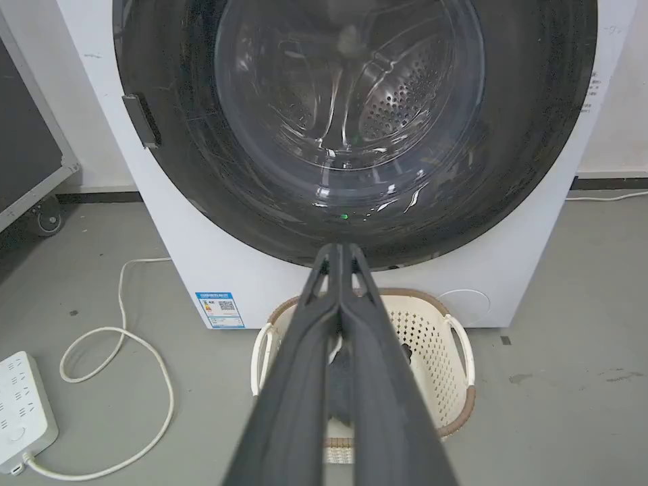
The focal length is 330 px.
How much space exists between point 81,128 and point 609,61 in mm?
1278

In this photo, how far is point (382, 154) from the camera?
447 mm

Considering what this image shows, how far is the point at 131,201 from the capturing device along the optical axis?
1.20 m

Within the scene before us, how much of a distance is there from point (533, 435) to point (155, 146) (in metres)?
0.69

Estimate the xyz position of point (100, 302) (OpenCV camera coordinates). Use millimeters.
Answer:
(-544, 145, 829)

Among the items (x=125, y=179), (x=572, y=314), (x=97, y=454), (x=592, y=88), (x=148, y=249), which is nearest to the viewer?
(x=592, y=88)

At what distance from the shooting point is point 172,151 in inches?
15.93

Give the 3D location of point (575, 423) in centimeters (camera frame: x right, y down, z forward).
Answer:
(40.9, 29.6, 49.8)

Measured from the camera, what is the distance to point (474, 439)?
19.88 inches

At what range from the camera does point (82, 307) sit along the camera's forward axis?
826 millimetres

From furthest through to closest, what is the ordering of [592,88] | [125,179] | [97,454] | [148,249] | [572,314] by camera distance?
[125,179] → [148,249] → [572,314] → [97,454] → [592,88]

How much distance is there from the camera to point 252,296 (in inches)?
23.97

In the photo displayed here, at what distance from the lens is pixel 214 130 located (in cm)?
40.9

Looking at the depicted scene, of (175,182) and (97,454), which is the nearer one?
(175,182)

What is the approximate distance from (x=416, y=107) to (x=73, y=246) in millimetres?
1093

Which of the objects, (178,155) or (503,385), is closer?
(178,155)

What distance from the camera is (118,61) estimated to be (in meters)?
0.35

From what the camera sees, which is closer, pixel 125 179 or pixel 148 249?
pixel 148 249

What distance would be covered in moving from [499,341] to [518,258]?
0.713 feet

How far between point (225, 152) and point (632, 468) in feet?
2.42

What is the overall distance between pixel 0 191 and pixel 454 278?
44.59 inches

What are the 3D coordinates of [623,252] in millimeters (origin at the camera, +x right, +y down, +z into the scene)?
(760, 26, 761)

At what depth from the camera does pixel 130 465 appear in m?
0.54
